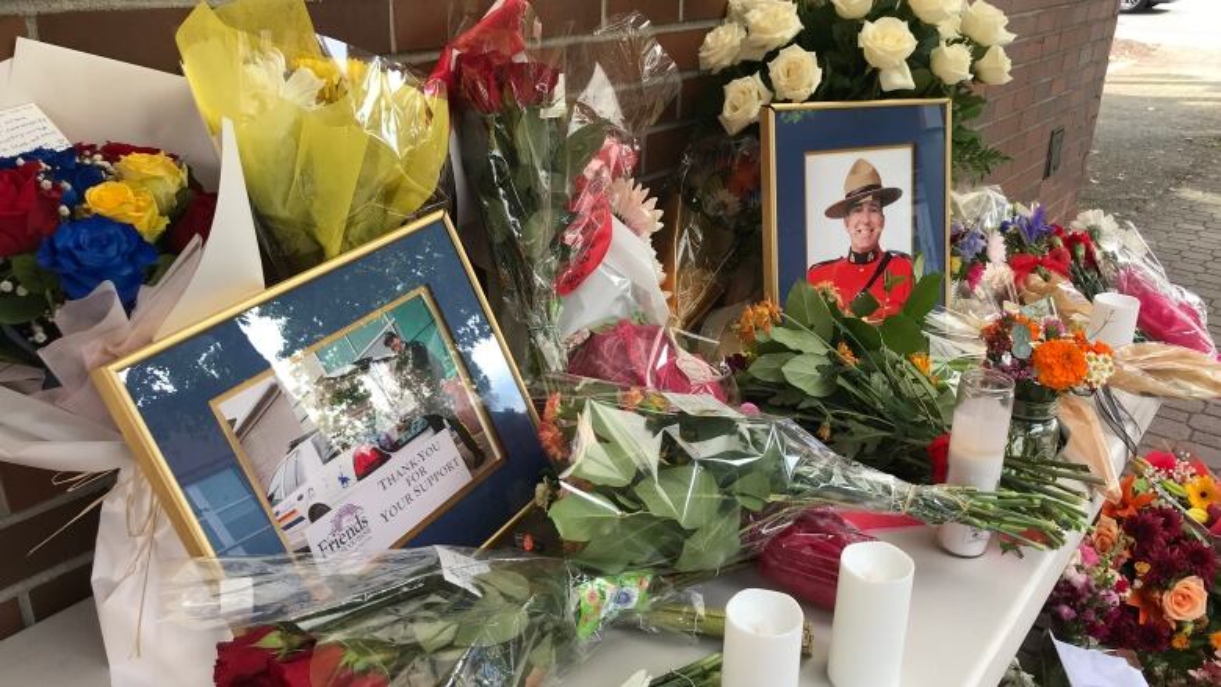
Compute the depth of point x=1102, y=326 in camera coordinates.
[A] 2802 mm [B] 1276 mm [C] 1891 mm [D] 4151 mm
C
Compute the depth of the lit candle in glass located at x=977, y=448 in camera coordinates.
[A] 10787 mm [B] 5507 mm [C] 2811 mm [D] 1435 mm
D
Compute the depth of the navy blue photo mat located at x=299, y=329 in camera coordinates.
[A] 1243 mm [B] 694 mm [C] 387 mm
A
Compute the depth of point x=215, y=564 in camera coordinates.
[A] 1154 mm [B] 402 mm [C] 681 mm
A
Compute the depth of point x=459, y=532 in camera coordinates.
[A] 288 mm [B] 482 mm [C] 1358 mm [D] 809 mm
C
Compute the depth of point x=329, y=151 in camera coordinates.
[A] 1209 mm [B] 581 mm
A
